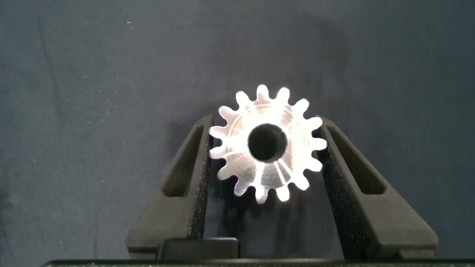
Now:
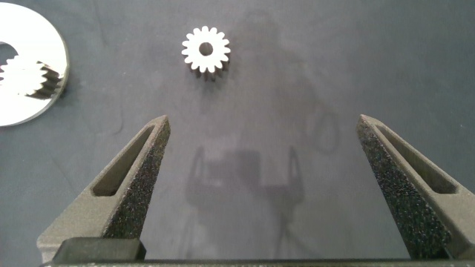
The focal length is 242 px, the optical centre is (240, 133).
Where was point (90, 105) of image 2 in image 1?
[30, 240]
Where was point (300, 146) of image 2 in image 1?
out of view
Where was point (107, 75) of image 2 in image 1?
[66, 181]
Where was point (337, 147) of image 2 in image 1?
out of view
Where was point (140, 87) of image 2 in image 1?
[132, 209]
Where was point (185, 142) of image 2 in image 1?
out of view
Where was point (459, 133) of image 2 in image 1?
out of view
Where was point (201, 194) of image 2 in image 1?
out of view
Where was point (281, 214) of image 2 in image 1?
out of view
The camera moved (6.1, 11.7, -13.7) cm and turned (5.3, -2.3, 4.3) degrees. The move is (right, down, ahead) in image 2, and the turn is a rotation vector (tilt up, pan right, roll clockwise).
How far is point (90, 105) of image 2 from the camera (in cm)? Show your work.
In image 1: (30, 240)
Lens distortion: small
With the camera's turn undone = (30, 240) rotated by (-5.3, 2.3, -4.3) degrees = (46, 279)
Disparity in y = 279 - 105 = 174 px
Pixels from centre = 279 - 133 = 146 px
Depth = (focal length · move down - pixels from centre · move ahead) / disparity = (242 · 11.7 - 146 · (-13.7)) / 174 = (2831.4 - (-2000.2)) / 174 = 4831.6 / 174 = 27.8 cm
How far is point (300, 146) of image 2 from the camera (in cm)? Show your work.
In image 1: out of view, so can't triangulate
Estimated depth ≈ 28.4 cm
